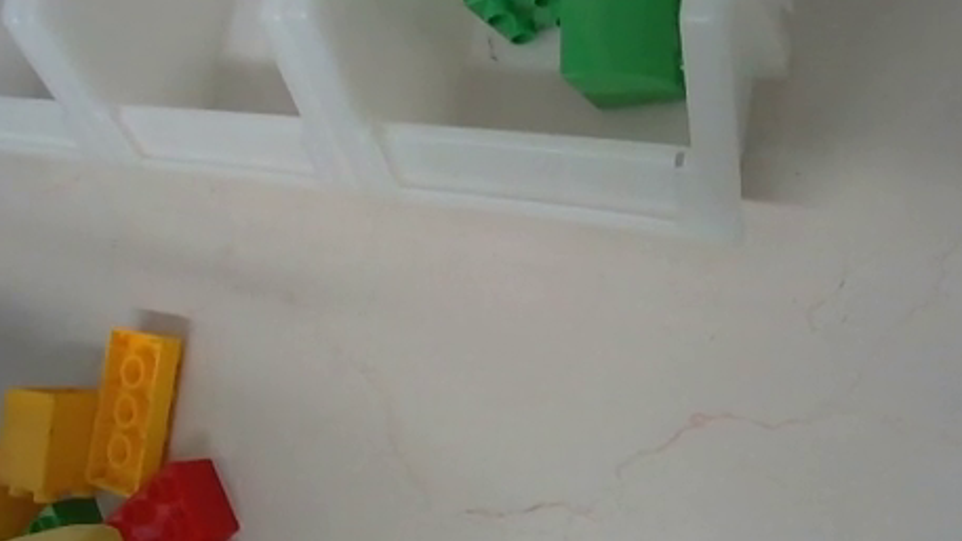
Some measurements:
Question: If the photo is trimmed a little at a time from the bottom, which of the yellow plastic brick near column 129, row 438 or the green brick near column 622, row 13 gets cut off first?
Answer: the yellow plastic brick

Question: If the screen darkens row by row starting at the top, which of the green brick near column 622, row 13 or the yellow plastic brick near column 129, row 438 goes dark first?
Answer: the green brick

Question: Should the operator aim the camera further left or right to frame the yellow plastic brick near column 129, row 438 in the middle?
Answer: left

Question: After the wrist spins the camera half a turn around its viewing axis, where would the green brick near column 622, row 13 be relative to the yellow plastic brick near column 129, row 438: left or right?
Answer: left

